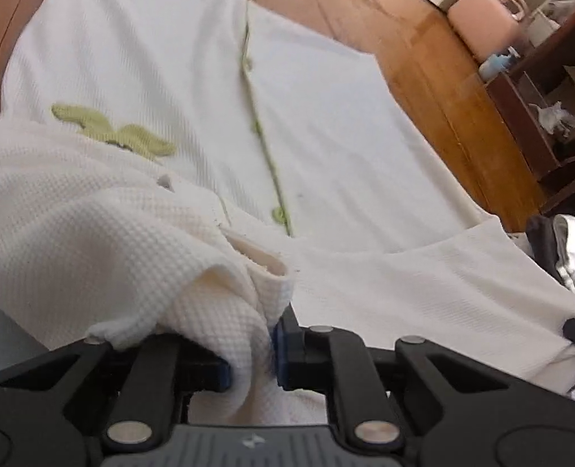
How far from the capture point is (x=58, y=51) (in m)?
0.318

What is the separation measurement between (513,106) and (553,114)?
0.469ft

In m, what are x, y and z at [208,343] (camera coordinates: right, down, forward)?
(-0.019, 0.027, 0.099)

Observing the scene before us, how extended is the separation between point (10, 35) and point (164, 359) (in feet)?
1.220

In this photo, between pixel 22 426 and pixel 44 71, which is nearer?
pixel 22 426

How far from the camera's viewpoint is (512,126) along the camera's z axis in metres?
1.159

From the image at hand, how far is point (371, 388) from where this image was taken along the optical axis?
0.078m

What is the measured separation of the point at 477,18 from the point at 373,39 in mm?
808

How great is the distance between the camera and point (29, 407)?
6.0 cm

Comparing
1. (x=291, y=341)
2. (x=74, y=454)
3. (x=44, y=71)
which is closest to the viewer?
(x=74, y=454)

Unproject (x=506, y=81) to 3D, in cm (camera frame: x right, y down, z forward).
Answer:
(73.6, -49.7, 119.7)

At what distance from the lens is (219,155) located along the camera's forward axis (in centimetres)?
36.9

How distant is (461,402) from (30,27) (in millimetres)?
428

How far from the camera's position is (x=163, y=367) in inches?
3.28

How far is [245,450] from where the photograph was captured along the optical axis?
6.0 cm

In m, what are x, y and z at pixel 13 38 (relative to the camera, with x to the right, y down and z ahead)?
(-0.247, -0.181, 0.296)

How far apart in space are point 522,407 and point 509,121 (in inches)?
52.79

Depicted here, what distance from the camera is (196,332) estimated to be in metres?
0.098

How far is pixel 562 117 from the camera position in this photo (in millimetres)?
1116

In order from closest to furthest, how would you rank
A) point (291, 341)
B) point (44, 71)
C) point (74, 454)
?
point (74, 454) < point (291, 341) < point (44, 71)

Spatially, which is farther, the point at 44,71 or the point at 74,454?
the point at 44,71

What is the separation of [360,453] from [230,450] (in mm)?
21
